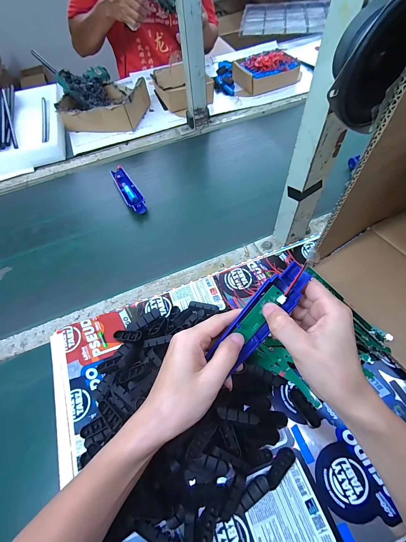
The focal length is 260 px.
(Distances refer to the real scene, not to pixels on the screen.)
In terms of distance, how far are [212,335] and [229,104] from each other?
769mm

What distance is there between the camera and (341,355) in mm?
235

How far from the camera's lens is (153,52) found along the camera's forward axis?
0.981m

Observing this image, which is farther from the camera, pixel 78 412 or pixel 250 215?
pixel 250 215

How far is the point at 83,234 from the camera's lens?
547 millimetres

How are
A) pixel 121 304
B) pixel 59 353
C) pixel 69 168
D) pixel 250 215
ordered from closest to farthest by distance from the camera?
pixel 59 353 < pixel 121 304 < pixel 250 215 < pixel 69 168

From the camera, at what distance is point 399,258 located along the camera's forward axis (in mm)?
447

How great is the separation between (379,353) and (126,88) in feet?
3.063

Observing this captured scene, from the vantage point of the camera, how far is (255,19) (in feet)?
4.500

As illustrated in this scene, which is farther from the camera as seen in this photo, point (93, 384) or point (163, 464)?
point (93, 384)

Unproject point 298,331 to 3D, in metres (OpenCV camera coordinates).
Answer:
(0.090, 0.056, 0.244)

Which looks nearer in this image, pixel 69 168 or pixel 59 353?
pixel 59 353

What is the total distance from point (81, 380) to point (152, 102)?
2.672ft

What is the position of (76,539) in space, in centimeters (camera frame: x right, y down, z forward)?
(-10.9, 23.2, 22.5)

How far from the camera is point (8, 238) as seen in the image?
0.568 meters

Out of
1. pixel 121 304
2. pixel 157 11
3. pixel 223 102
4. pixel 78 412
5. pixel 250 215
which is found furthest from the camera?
pixel 157 11

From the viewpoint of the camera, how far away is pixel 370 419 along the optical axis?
0.743 ft

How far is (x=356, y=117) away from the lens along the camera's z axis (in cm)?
23.9

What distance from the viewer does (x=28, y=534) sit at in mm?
225

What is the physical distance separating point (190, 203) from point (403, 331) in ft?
1.537

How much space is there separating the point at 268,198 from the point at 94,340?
43.9 cm

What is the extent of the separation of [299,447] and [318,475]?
0.101ft

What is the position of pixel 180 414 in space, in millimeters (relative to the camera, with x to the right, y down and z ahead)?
(-19, 124, 227)
